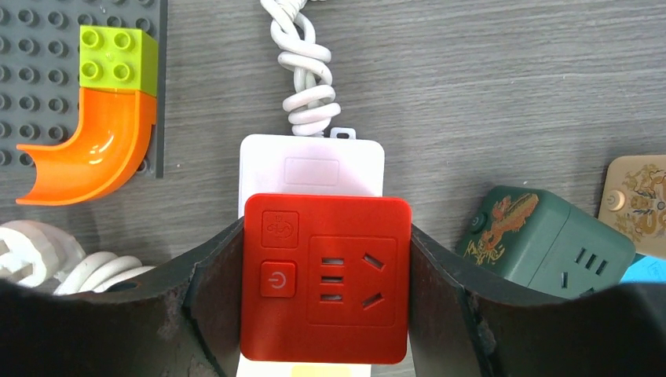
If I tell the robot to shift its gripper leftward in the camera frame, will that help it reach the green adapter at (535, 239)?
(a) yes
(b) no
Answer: b
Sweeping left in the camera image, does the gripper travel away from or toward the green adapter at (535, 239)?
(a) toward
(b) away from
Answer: b
